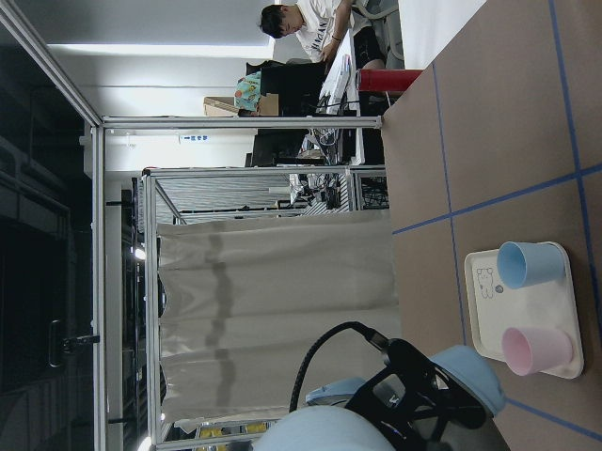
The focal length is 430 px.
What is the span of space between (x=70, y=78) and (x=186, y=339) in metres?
1.169

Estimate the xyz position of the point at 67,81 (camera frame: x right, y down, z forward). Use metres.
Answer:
(-0.556, -0.339, 1.028)

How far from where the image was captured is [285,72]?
7.102 ft

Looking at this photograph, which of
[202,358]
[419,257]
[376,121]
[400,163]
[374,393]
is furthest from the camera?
[202,358]

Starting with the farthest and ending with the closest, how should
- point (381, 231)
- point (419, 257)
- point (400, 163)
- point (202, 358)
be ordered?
point (381, 231), point (202, 358), point (400, 163), point (419, 257)

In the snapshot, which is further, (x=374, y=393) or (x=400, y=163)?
(x=400, y=163)

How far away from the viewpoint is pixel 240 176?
6.741 feet

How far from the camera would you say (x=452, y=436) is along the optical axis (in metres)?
0.347

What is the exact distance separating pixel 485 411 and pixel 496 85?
27.69 inches

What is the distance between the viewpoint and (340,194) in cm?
221.3

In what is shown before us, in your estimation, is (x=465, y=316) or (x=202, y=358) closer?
(x=465, y=316)

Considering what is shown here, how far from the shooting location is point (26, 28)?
2.744 ft

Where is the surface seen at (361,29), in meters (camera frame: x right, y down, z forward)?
(0.367, -1.201, 2.681)

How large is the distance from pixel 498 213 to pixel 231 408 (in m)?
1.448

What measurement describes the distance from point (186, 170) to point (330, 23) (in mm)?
1467

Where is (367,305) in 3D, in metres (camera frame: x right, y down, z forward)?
(0.300, 0.376, 2.000)

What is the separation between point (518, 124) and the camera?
2.629 feet

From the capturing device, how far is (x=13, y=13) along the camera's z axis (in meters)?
0.790

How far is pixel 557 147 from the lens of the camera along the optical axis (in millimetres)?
710

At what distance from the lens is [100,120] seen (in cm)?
130.2

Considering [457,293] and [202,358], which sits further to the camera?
[202,358]

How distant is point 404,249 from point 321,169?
88.1cm

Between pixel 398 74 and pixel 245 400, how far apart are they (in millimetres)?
1435
